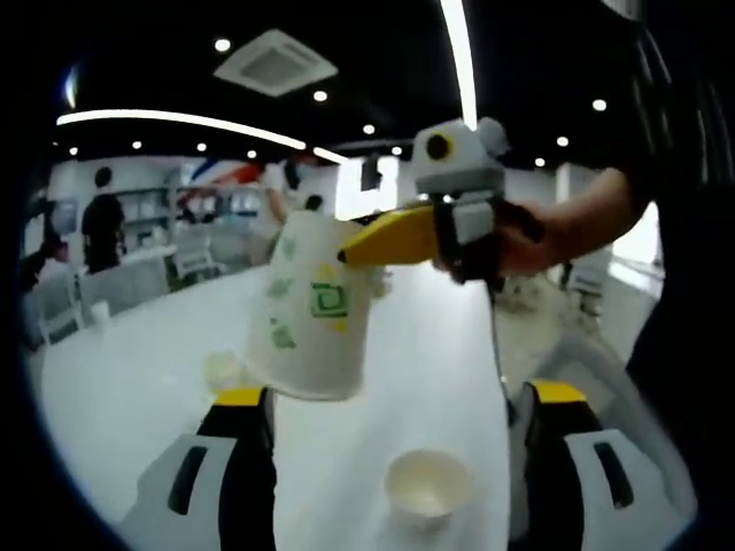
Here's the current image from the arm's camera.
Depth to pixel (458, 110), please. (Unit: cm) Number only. 298.6
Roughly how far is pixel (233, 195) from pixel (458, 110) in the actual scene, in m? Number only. 4.441
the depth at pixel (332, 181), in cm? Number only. 515.7
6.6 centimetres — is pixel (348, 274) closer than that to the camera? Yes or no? No
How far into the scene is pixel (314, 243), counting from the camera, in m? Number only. 0.100
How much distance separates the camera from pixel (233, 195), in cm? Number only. 397.1
